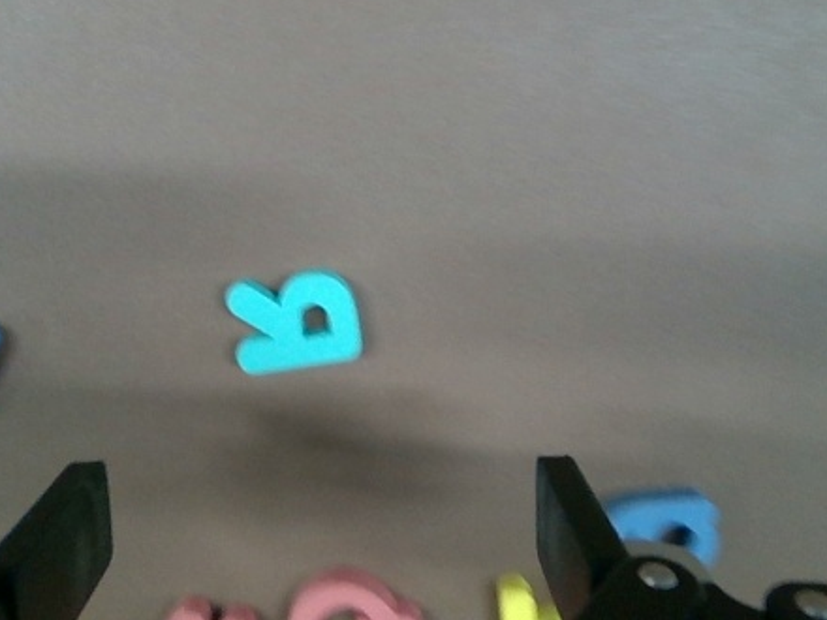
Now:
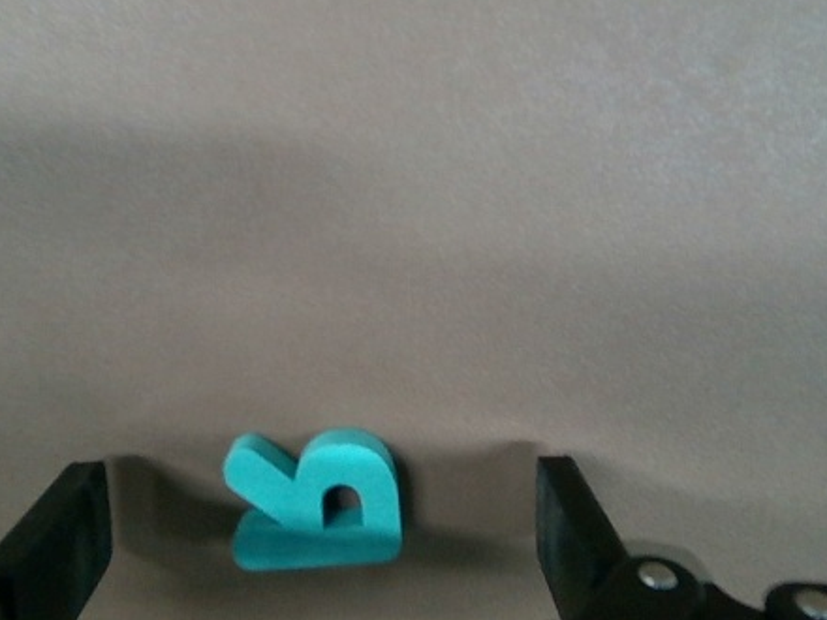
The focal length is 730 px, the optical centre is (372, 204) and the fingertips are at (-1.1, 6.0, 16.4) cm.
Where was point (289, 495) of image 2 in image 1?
[277, 317]
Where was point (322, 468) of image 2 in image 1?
[299, 293]
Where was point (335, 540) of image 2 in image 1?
[313, 348]
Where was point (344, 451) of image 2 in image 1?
[315, 281]
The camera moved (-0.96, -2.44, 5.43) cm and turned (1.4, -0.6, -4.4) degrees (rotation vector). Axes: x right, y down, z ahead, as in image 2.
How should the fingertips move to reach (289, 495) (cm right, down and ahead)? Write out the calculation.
Same point in image 1: (277, 317)
Lens distortion: small
Without the rotation = (277, 317) rotated by (-1.4, 0.6, 4.4) degrees = (275, 328)
Shift in y = 328 - 495 = -167 px
Pixels from centre = 328 - 204 = 124 px
Depth = (focal length * move down - pixels from centre * move ahead) / shift = (730 * (-2.44) - 124 * 5.43) / (-167) = (-1781.2 - 673.32) / (-167) = -2454.52 / (-167) = 14.7 cm
Right of the camera = (x - centre x) * depth / focal length = (289 - 372) * 14.7 / 730 = -1.7 cm
Down from the camera = (y - centre y) * depth / focal length = (495 - 204) * 14.7 / 730 = 5.9 cm
From the fingertips = (right, down, depth) - fingertips = (-1.7, 5.9, 14.7) - (-1.1, 6.0, 16.4) = (-0.6, -0.1, -1.7) cm
If I closed now, would that point be between the fingertips? yes
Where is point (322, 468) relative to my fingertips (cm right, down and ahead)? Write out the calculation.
Same point in image 1: (299, 293)
Lens distortion: small
Without the rotation = (299, 293) rotated by (-1.4, 0.6, 4.4) degrees = (299, 305)
Shift in y = 305 - 468 = -163 px
Pixels from centre = 305 - 204 = 101 px
Depth = (focal length * move down - pixels from centre * move ahead) / shift = (730 * (-2.44) - 101 * 5.43) / (-163) = (-1781.2 - 548.43) / (-163) = -2329.63 / (-163) = 14.3 cm
Right of the camera = (x - centre x) * depth / focal length = (322 - 372) * 14.3 / 730 = -1.0 cm
Down from the camera = (y - centre y) * depth / focal length = (468 - 204) * 14.3 / 730 = 5.2 cm
From the fingertips = (right, down, depth) - fingertips = (-1.0, 5.2, 14.3) - (-1.1, 6.0, 16.4) = (0.1, -0.8, -2.1) cm
If I closed now, would that point be between the fingertips? yes
